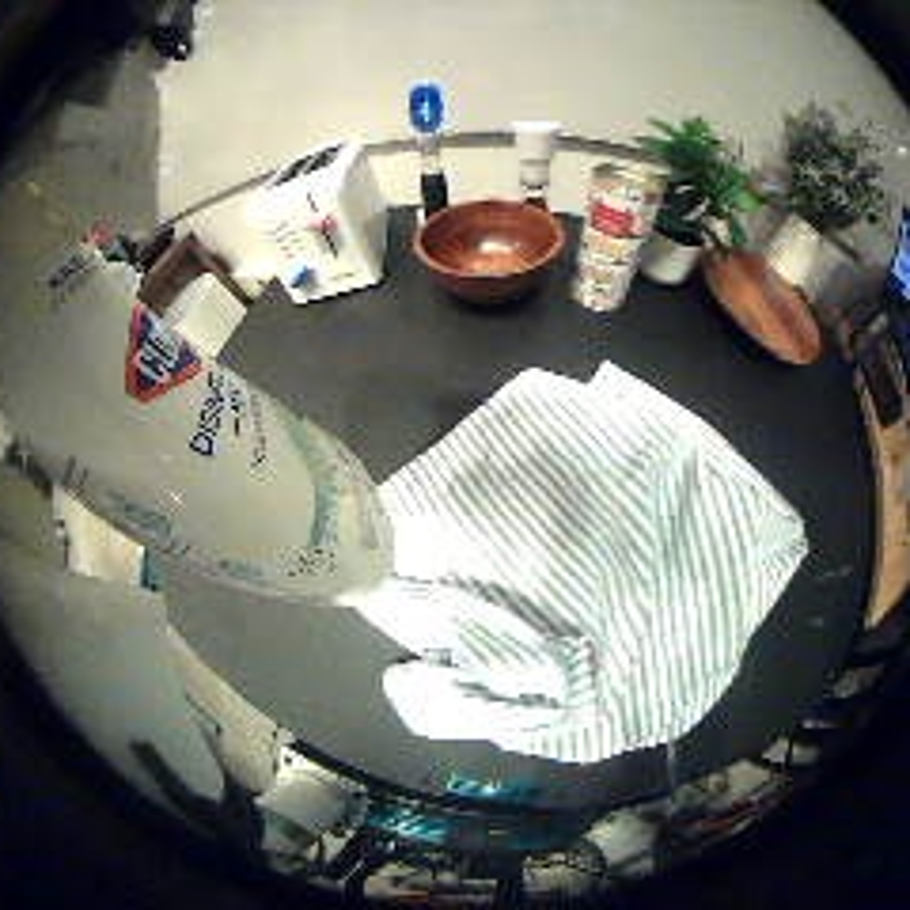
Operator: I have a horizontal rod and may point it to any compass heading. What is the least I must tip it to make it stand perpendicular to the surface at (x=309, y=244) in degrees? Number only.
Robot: 2
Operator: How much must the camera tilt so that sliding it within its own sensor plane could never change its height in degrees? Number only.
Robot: 17
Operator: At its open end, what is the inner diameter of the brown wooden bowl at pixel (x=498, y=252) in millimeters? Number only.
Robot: 172
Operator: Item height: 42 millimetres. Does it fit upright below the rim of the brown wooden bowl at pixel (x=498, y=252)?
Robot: Yes.
